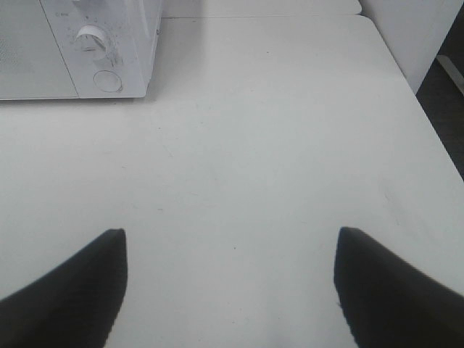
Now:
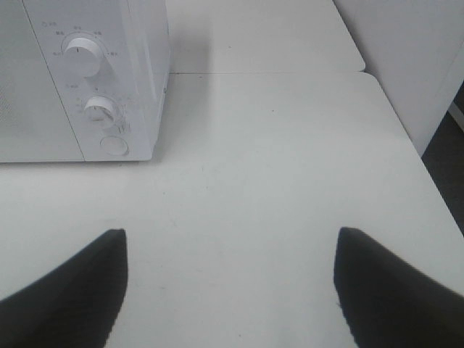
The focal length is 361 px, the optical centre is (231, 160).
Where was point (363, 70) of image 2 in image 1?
[359, 13]
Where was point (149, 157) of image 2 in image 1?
[143, 94]
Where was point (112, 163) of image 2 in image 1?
[106, 102]
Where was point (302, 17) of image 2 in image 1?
out of view
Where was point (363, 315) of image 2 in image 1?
on the gripper
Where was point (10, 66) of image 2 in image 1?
out of view
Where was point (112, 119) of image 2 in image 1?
[104, 50]
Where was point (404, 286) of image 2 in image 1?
on the gripper
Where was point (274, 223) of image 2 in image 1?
[267, 154]
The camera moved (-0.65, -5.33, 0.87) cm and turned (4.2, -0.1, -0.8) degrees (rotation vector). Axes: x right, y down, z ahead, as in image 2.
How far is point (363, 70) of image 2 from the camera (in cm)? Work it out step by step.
Match in image 1: (359, 13)
Lens distortion: small
Without the rotation = (359, 13) rotated by (-4.2, 0.1, 0.8) degrees = (358, 45)
Shift in y = 45 − 70 = -25 px
Pixels from centre = 45 − 160 = -115 px
Depth = (focal length × move down − pixels from centre × move ahead) ÷ shift = (361 × (-5.33) − (-115) × 0.87) ÷ (-25) = (-1924.13 − (-100.05)) ÷ (-25) = -1824.08 ÷ (-25) = 73.0 cm
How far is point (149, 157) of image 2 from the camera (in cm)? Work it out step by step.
Match in image 1: (143, 94)
Lens distortion: small
Without the rotation = (143, 94) rotated by (-4.2, 0.1, 0.8) degrees = (145, 120)
Shift in y = 120 − 157 = -37 px
Pixels from centre = 120 − 160 = -40 px
Depth = (focal length × move down − pixels from centre × move ahead) ÷ shift = (361 × (-5.33) − (-40) × 0.87) ÷ (-37) = (-1924.13 − (-34.8)) ÷ (-37) = -1889.33 ÷ (-37) = 51.1 cm
